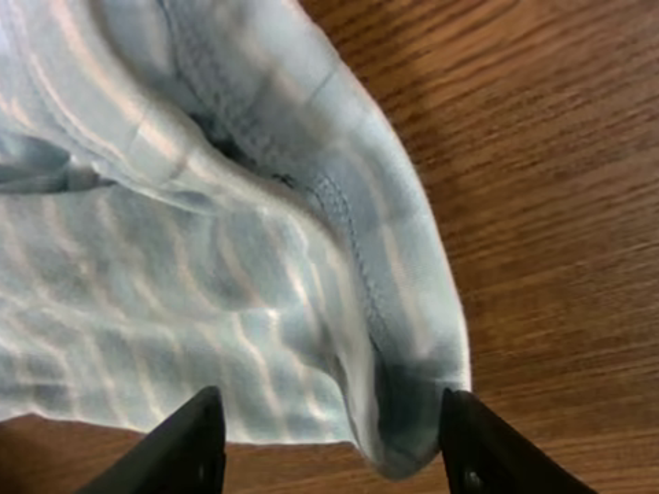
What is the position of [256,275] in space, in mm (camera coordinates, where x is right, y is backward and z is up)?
(-16, -96, -6)

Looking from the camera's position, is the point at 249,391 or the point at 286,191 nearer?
the point at 286,191

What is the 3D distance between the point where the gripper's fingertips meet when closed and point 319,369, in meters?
0.01

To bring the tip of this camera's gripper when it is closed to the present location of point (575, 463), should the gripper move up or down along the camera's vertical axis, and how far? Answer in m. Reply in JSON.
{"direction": "down", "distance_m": 0.021}

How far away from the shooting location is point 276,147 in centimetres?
9.1

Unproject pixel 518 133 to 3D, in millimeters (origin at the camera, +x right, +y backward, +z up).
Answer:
(36, -84, 22)

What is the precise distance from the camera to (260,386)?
0.11 metres

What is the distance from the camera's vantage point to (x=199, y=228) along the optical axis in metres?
0.10

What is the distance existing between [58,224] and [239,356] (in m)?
0.05

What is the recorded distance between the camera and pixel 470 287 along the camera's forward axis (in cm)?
9.9

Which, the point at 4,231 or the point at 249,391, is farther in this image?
the point at 249,391

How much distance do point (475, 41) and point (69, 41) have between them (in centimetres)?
6.9

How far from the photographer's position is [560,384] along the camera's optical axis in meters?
0.10

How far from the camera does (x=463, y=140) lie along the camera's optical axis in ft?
0.29

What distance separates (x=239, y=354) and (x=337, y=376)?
2.4 cm

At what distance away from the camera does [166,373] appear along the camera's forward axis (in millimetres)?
113

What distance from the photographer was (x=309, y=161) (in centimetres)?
9.1

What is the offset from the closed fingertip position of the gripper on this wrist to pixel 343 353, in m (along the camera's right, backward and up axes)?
(0.001, -0.006, 0.010)

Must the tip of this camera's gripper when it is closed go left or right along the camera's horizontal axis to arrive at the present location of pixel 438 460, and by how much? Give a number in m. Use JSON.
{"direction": "right", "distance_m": 0.027}

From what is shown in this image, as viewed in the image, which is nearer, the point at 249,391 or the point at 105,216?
the point at 105,216

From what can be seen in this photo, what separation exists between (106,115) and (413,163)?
0.06 m

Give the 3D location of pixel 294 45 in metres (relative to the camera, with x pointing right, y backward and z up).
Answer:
(-0.006, -0.080, 0.036)

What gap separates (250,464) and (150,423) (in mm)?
39

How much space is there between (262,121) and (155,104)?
20 millimetres

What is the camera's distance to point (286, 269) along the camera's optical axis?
9.7cm
